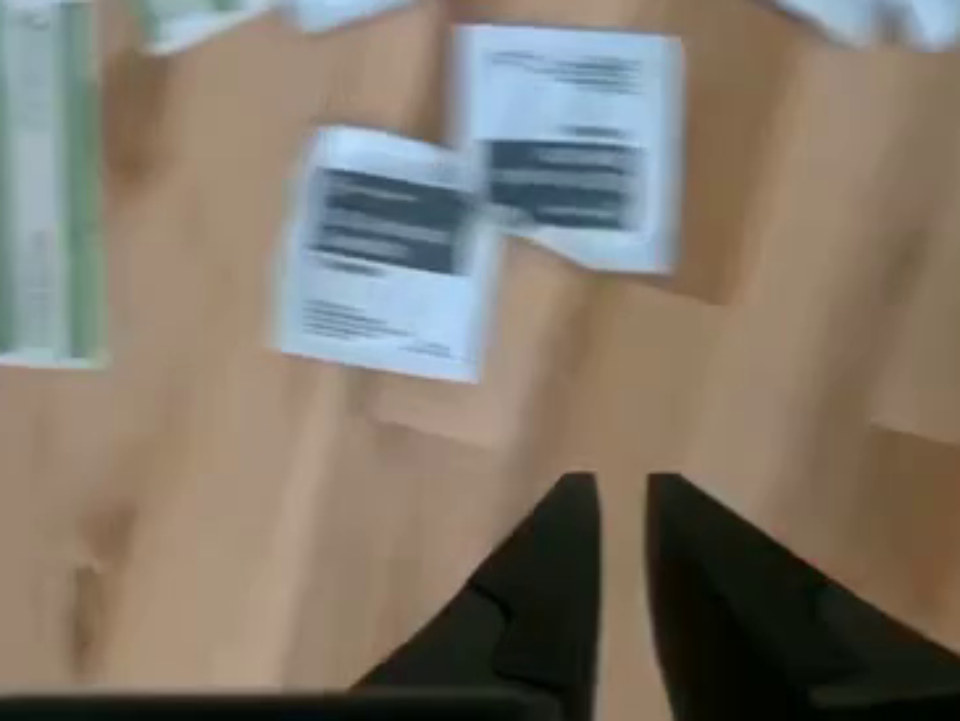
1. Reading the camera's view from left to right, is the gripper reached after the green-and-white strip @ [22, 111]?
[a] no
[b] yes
b
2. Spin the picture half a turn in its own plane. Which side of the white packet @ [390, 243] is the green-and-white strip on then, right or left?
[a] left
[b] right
b
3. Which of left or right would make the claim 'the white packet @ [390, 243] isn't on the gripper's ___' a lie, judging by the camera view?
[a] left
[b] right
a
